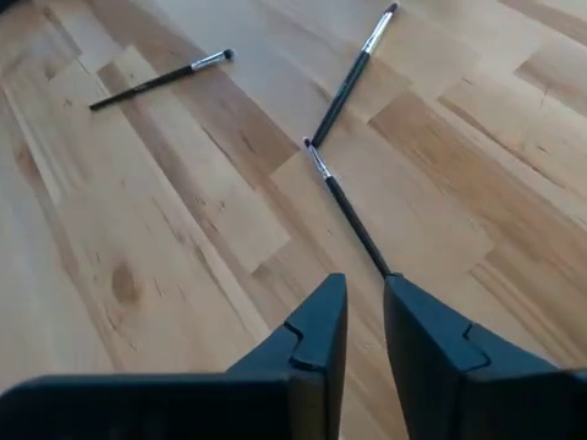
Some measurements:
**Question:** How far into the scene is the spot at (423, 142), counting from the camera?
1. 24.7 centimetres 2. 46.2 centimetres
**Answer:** 1

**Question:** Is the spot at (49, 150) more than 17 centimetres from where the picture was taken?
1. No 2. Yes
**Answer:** 2

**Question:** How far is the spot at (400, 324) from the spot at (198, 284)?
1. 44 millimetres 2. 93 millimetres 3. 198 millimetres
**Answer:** 3

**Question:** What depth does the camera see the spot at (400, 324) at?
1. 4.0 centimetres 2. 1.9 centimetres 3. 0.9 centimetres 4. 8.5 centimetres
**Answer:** 4

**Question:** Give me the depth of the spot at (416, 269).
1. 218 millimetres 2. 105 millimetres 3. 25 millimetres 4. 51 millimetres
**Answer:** 1

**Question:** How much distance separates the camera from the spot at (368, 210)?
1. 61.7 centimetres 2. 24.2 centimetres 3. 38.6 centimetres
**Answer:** 2

